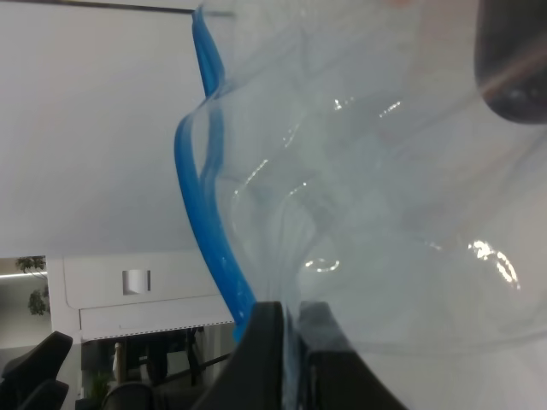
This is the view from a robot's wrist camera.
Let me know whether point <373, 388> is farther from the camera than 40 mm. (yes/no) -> Yes
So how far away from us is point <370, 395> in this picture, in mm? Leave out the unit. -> 81
